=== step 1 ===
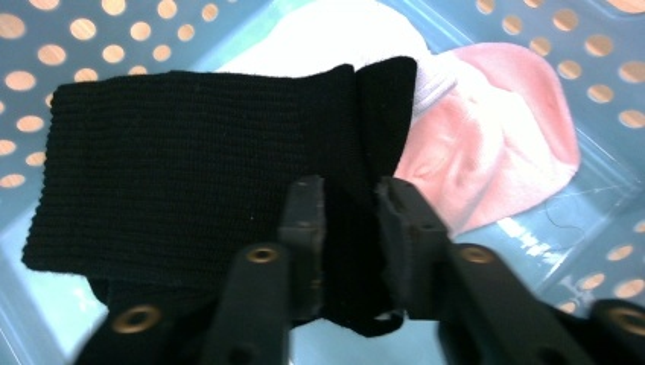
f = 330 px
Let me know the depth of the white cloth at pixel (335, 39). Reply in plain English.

I'd say 14.0cm.

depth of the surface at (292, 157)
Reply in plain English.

The surface at (292, 157) sits about 10.3cm away.

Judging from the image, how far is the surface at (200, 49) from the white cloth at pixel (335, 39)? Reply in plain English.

Approximately 7.5cm.

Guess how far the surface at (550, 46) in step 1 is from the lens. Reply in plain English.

Its depth is about 13.4cm.

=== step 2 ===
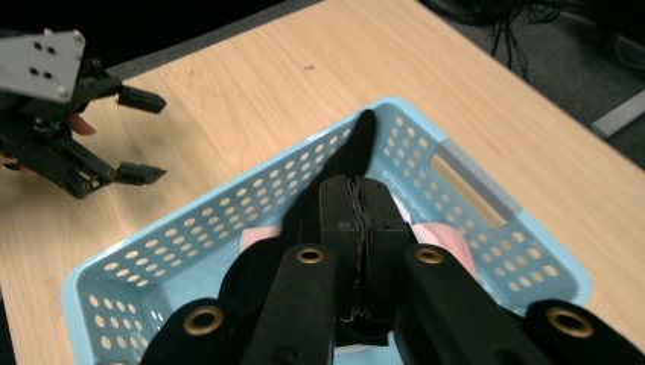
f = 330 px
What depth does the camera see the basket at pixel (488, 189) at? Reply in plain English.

Roughly 25.3cm.

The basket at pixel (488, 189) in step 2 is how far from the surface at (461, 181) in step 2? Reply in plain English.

2.5cm

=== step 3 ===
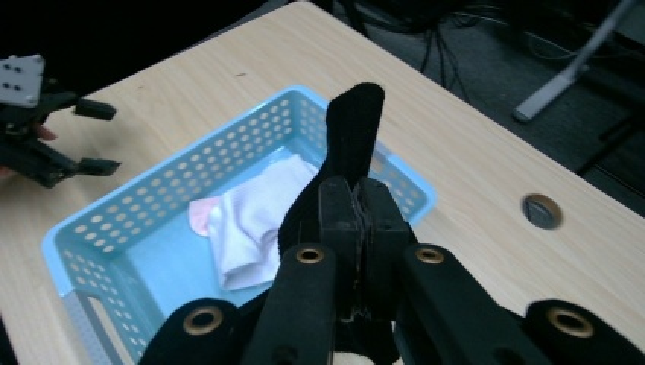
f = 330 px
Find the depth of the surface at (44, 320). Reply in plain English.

32.2cm or so.

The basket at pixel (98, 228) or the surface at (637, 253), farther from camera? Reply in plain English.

It's the surface at (637, 253).

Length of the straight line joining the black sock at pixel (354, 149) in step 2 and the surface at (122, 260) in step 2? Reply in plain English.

I'd say 20.1cm.

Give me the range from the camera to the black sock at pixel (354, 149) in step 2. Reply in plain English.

About 29.6cm.

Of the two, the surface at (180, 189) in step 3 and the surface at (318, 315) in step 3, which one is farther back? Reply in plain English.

the surface at (180, 189) in step 3

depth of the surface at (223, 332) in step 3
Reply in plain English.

5.4cm from the camera.

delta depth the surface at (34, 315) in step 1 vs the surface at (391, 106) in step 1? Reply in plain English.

Around 5.5cm deeper.

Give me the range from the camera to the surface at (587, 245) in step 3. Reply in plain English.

Roughly 37.5cm.

